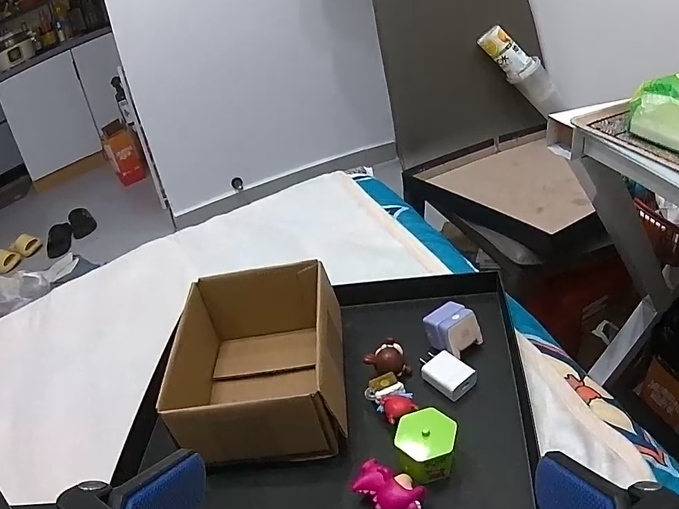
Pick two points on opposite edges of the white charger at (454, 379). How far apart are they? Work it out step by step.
Actual size ≈ 5.4 cm
Edge pixels: (429, 360), (469, 390)
Apparent size = √((469 - 429)² + (390 - 360)²) = 50 px
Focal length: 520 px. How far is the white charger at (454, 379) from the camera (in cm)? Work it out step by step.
Distance = focal length × actual size / apparent size = 520 × 5.4 / 50 = 56.2 cm
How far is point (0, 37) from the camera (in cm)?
210.7
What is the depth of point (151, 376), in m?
0.628
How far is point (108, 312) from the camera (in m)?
0.744
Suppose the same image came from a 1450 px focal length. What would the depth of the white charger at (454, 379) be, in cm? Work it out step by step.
Distance = focal length × actual size / apparent size = 1450 × 5.4 / 50 = 156.6 cm
